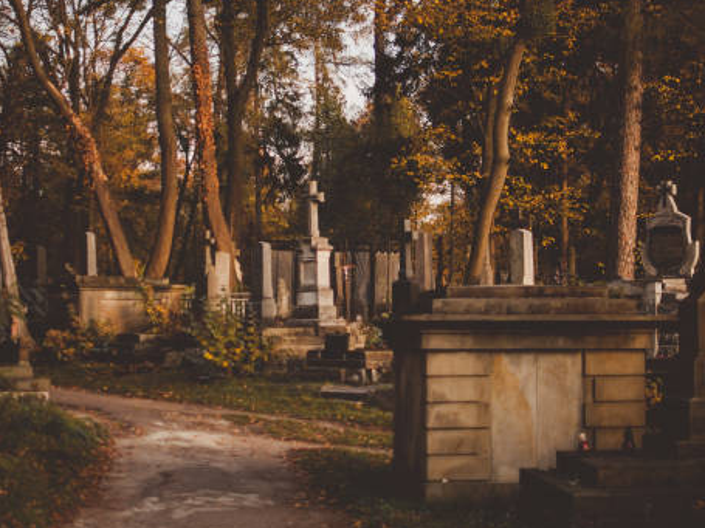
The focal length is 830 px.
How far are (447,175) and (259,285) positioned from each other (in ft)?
30.3

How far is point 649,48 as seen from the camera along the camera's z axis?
18781 millimetres

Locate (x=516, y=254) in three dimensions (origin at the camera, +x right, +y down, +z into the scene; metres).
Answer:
(3.14, -0.18, 15.95)

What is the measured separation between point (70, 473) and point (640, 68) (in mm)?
15355

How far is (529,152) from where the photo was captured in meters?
26.2

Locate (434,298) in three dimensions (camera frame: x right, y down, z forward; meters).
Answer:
(0.73, 0.30, 7.42)

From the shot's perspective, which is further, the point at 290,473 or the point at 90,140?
the point at 90,140

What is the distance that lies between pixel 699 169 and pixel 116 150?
3252 cm

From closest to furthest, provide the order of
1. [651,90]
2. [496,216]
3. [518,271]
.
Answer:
1. [518,271]
2. [651,90]
3. [496,216]

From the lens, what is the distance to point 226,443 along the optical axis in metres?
11.2

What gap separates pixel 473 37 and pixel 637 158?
24.0 ft

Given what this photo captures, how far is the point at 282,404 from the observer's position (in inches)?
563

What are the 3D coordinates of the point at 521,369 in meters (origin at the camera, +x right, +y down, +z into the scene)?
(1.48, 0.92, 7.33)

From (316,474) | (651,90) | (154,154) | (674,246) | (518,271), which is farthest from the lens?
(154,154)

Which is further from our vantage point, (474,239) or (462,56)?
(462,56)

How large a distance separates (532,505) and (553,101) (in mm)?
22196

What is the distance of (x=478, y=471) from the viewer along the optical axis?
7304mm

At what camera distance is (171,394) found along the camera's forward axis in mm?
15428

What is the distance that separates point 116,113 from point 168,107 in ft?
54.1

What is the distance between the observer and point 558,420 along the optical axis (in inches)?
291

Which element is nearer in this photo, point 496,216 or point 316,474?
point 316,474

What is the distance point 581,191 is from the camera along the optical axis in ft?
95.0

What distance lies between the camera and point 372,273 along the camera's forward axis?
81.9 ft
